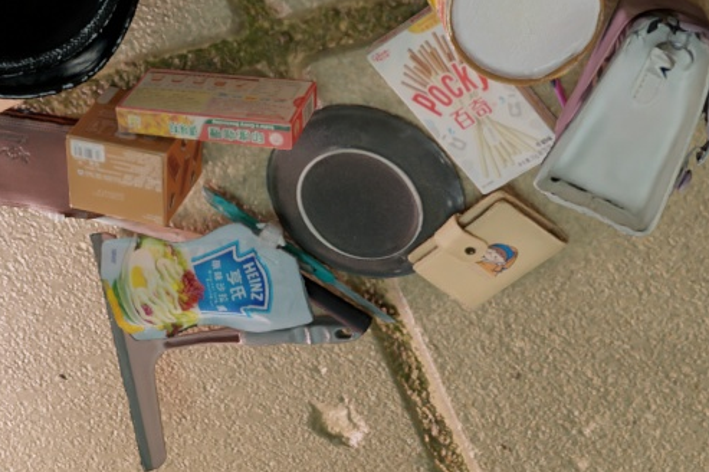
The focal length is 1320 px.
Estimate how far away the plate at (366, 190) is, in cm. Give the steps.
Opposite edges: (270, 153), (411, 269)
Physical size ≈ 15.9 cm
Size in the image = √((411 − 270)² + (269 − 153)²) = 183 px
Depth = focal length × physical size / size in the image = 1320 × 15.9 / 183 = 114.7 cm
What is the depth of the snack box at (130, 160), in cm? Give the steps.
Opposite edges: (66, 158), (202, 158)
Physical size ≈ 12.0 cm
Size in the image = 202 − 66 = 136 px
Depth = focal length × physical size / size in the image = 1320 × 12.0 / 136 = 116.5 cm
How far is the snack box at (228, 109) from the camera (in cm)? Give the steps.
Opposite edges: (119, 100), (311, 117)
Physical size ≈ 16.4 cm
Size in the image = √((311 − 119)² + (117 − 100)²) = 193 px
Depth = focal length × physical size / size in the image = 1320 × 16.4 / 193 = 112.2 cm
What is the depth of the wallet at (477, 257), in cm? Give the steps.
Opposite edges: (431, 283), (536, 211)
Physical size ≈ 10.9 cm
Size in the image = √((536 − 431)² + (283 − 211)²) = 127 px
Depth = focal length × physical size / size in the image = 1320 × 10.9 / 127 = 113.3 cm
